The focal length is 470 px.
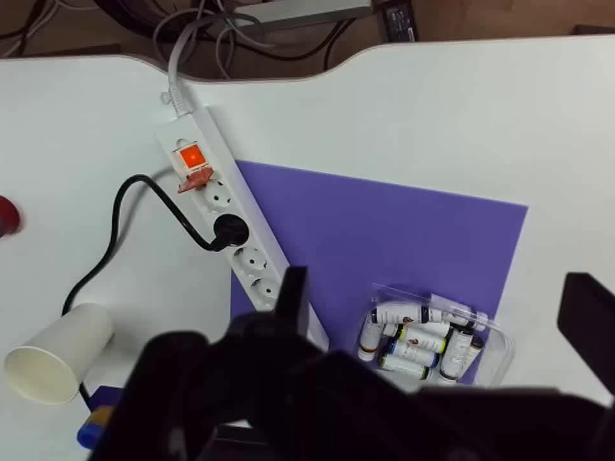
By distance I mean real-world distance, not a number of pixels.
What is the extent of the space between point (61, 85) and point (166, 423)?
0.54 meters

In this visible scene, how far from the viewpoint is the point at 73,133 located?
551 millimetres

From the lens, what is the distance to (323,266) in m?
0.57

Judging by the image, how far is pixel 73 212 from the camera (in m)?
0.60

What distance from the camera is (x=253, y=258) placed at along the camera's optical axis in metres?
0.55

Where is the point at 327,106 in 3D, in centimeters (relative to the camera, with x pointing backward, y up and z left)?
(-49.0, 12.9, -2.1)

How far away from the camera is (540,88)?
1.459ft

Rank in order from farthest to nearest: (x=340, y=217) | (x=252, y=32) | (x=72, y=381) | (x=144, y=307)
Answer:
(x=252, y=32)
(x=144, y=307)
(x=72, y=381)
(x=340, y=217)

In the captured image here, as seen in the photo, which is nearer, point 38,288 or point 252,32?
point 38,288

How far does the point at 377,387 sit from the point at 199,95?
0.47m

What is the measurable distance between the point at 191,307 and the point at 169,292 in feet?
0.11

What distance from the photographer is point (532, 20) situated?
107.0cm

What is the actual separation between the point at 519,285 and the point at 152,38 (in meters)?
1.15

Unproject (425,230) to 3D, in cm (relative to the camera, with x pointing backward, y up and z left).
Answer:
(-52.7, 0.0, -13.5)

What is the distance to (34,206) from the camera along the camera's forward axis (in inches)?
23.74

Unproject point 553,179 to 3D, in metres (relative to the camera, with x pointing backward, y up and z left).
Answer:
(-0.479, 0.054, -0.261)

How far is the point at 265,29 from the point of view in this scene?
3.908 ft

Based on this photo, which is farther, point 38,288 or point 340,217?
point 38,288

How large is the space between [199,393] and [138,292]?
572mm

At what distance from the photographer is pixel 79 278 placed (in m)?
0.64

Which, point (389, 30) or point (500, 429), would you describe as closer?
point (500, 429)

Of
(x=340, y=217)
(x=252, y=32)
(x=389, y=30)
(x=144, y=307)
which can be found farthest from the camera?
(x=252, y=32)

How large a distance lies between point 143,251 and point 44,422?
387mm
